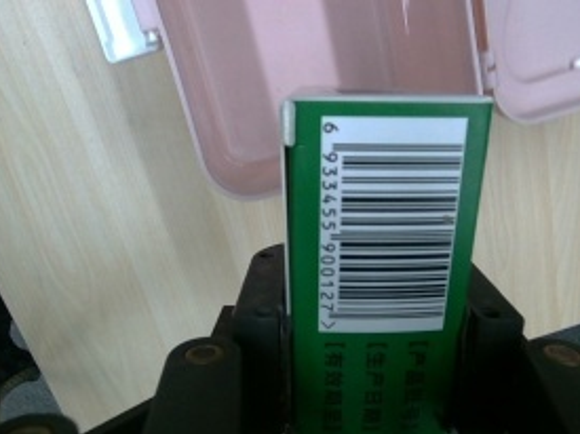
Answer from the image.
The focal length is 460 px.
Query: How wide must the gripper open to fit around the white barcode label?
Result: 21 mm
